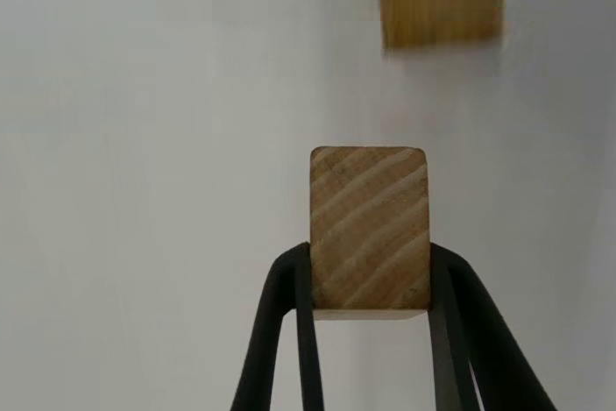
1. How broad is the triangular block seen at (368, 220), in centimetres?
It's about 2.5 cm across.
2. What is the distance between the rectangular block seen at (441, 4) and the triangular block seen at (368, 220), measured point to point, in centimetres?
Straight line: 5.7 cm.
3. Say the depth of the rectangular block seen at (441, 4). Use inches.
5.2 in or so.
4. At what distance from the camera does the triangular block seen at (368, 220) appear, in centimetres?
Somewhere near 12.0 cm.
